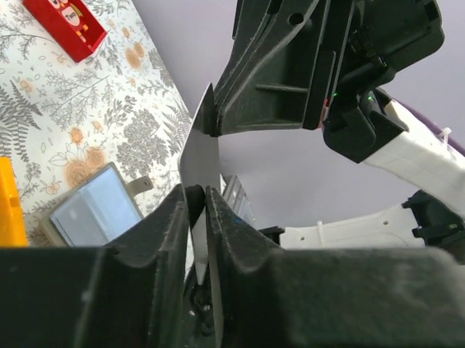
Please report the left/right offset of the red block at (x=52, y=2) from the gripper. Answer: left: 0.193 metres
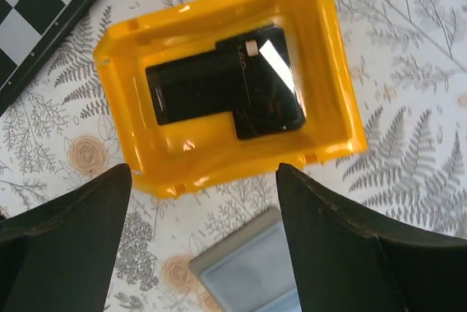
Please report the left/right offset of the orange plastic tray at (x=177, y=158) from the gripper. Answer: left: 0.025 metres
